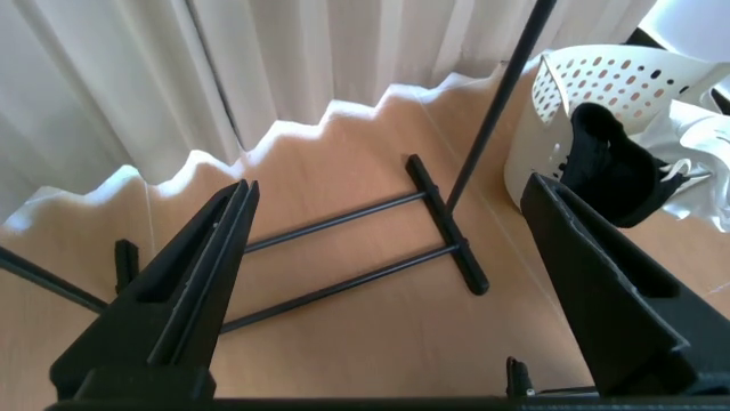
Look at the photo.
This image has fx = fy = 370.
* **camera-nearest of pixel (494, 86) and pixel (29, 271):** pixel (29, 271)
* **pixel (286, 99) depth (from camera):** 98.2 centimetres
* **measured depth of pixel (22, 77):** 67.9 centimetres
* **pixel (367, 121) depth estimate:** 114.4 centimetres
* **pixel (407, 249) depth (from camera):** 93.0 centimetres
